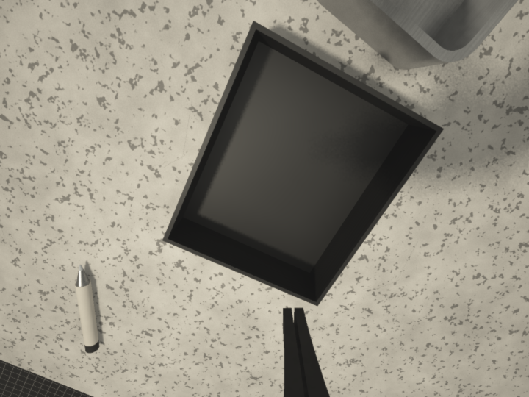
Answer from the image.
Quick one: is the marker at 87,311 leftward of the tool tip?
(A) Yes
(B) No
(A) Yes

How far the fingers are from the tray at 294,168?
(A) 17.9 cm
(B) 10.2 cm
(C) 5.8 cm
(A) 17.9 cm

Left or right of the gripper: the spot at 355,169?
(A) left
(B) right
(B) right

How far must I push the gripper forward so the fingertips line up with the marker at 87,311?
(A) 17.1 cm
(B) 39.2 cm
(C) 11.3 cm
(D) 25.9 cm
(A) 17.1 cm

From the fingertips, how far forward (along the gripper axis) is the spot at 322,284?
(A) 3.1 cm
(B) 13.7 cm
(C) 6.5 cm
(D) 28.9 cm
(B) 13.7 cm

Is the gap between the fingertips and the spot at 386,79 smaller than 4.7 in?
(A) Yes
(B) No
(B) No

